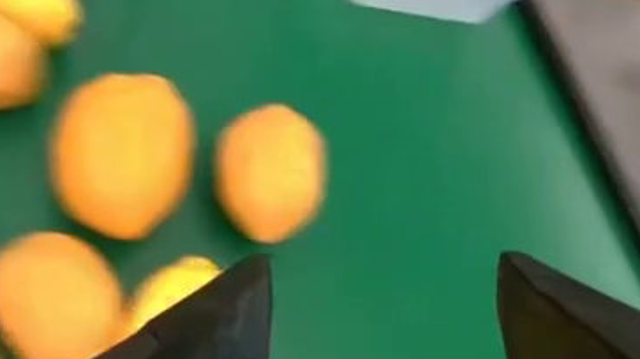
Q1. I need the distance from the fingertips to the fruit at (120,148). A rough figure will do.
A1. 25 centimeters.

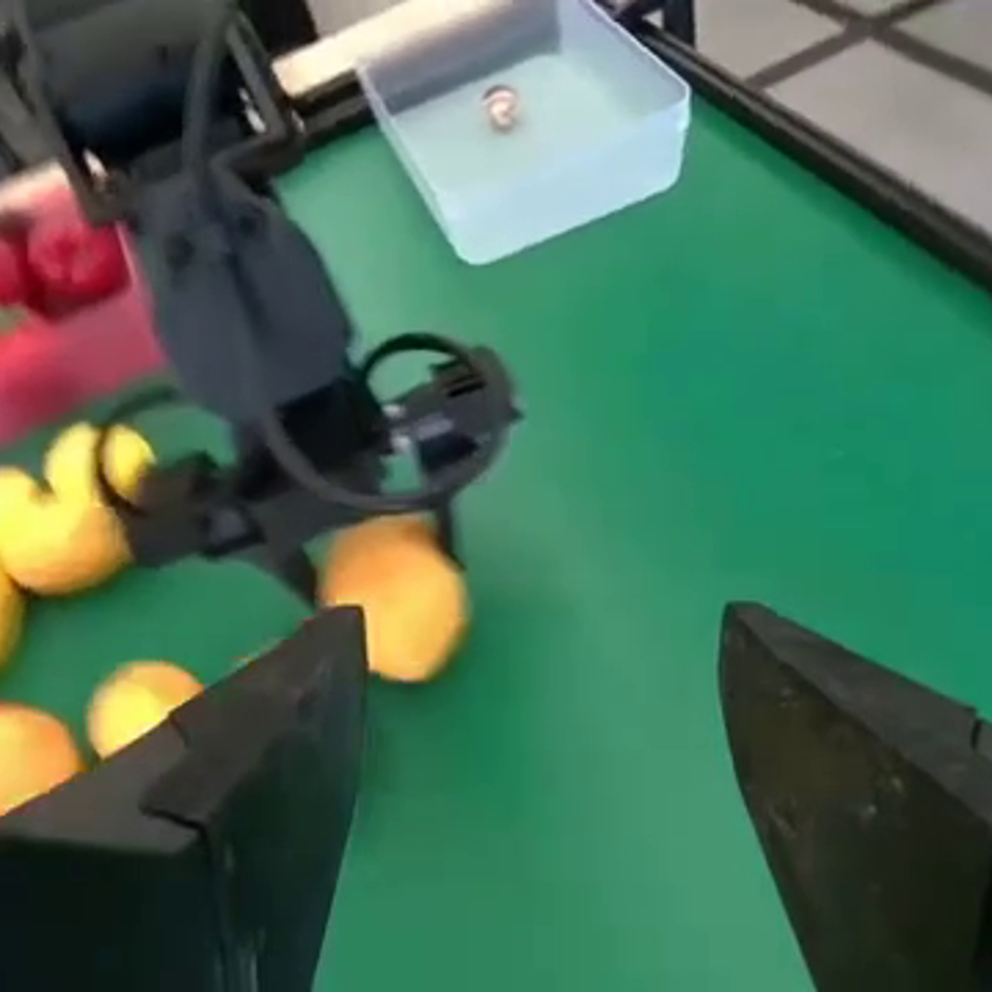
Q2. I need the distance from the fingertips to the fruit at (133,701). A rough figure will do.
A2. 37 centimeters.

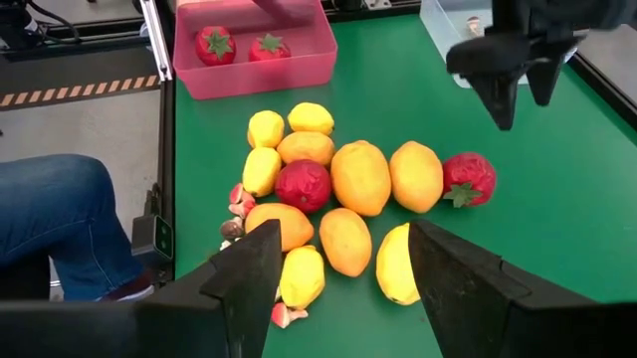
Q3. I need the distance from the fingertips to the red strawberry at (468,168). A rough figure will do.
A3. 35 centimeters.

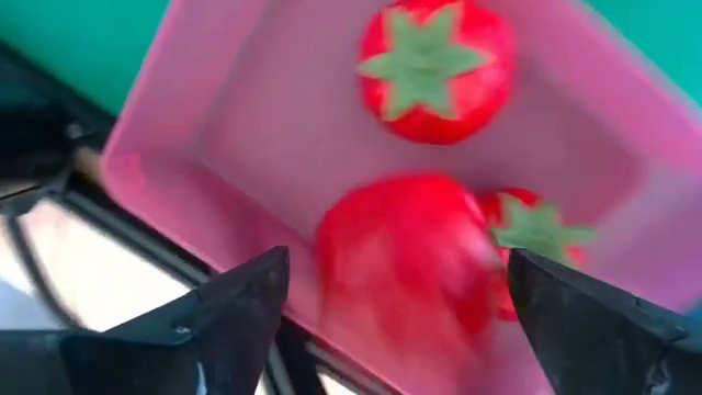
Q4. I need the distance from the fingertips to the fruit at (437,44). A rough figure will do.
A4. 10 centimeters.

